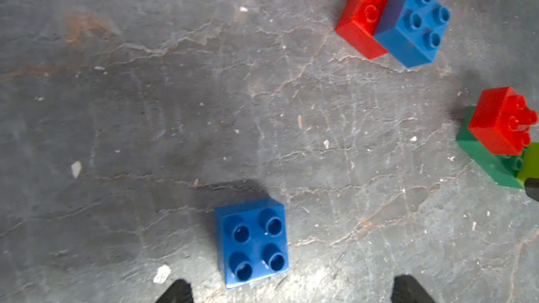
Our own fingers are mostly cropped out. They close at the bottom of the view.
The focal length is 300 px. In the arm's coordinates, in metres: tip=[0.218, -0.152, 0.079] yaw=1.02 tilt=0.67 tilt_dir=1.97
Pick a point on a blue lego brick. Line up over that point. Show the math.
Blue lego brick: pixel (250, 225)
Where the gripper would land: (246, 251)
Gap right in the image ~ 0.003 m
Gap up in the image ~ 0.010 m
Image right, in the arm's axes = (cos(yaw), sin(yaw)) = (cos(1.02), sin(1.02)) = (0.523, 0.852)
Image up, in the arm's axes = (-sin(yaw), cos(yaw)) = (-0.852, 0.523)
Move = gap right * image right + gap up * image up = 0.003 * (0.523, 0.852) + 0.010 * (-0.852, 0.523) = (-0.007, 0.008) m
Goal = tip + move = (0.218, -0.152) + (-0.007, 0.008) = (0.211, -0.144) m
Length of the move = sqrt((-0.007)**2 + 0.008**2) = 0.011 m
Already lined up (within 0.02 m)? 0.011 < 0.02, so yes
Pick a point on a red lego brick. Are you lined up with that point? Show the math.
Red lego brick: pixel (503, 118)
Where the gripper would land: (246, 251)
Gap right in the image ~ 0.169 m
Gap up in the image ~ 0.061 m
Image right, in the arm's axes = (cos(yaw), sin(yaw)) = (cos(1.02), sin(1.02)) = (0.523, 0.852)
Image up, in the arm's axes = (-sin(yaw), cos(yaw)) = (-0.852, 0.523)
Move = gap right * image right + gap up * image up = 0.169 * (0.523, 0.852) + 0.061 * (-0.852, 0.523) = (0.036, 0.176) m
Goal = tip + move = (0.218, -0.152) + (0.036, 0.176) = (0.254, 0.024) m
Length of the move = sqrt(0.036**2 + 0.176**2) = 0.180 m
Lined up (within 0.02 m)? 0.180 >= 0.02, so no
